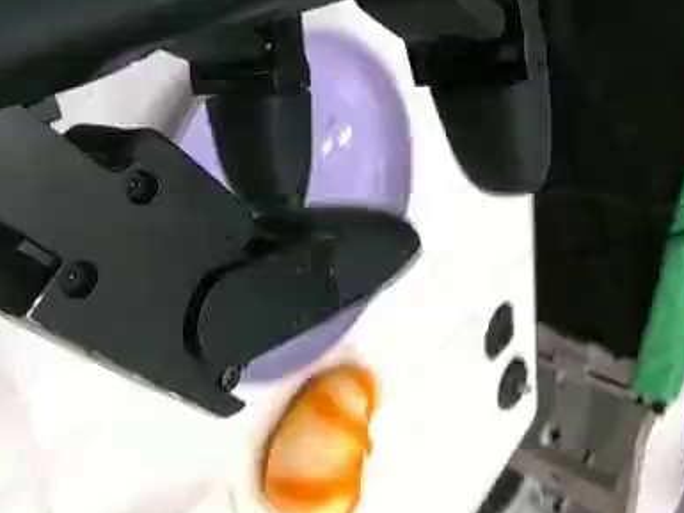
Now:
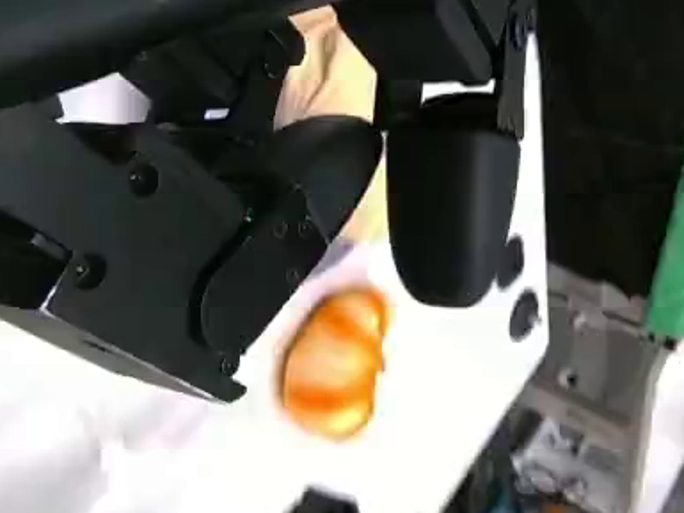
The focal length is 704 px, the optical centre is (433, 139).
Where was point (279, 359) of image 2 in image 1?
[260, 451]
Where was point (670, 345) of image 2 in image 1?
[659, 409]
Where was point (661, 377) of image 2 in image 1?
[649, 439]
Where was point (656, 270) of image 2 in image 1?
[644, 331]
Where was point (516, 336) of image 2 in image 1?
[504, 405]
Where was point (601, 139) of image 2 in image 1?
[588, 198]
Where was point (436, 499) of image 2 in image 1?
out of view
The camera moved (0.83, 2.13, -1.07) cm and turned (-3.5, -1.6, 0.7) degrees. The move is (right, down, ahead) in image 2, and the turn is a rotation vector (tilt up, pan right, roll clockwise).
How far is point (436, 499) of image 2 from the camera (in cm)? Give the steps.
In image 1: out of view, so can't triangulate
Estimated depth ≈ 66.7 cm
